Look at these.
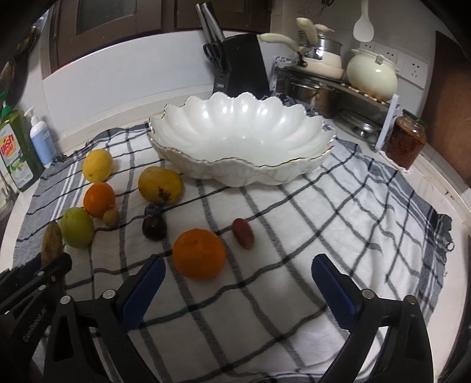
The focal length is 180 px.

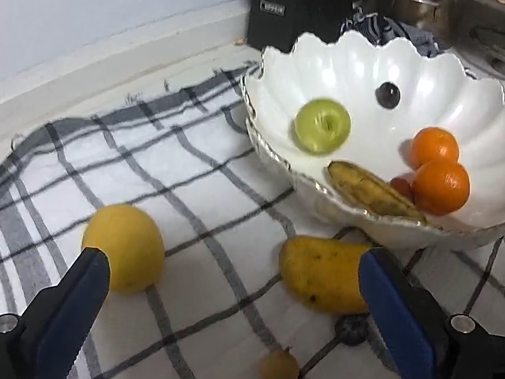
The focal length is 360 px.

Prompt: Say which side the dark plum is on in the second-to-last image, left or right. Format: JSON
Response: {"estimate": "left"}

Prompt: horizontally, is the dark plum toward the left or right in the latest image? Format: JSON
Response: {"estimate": "right"}

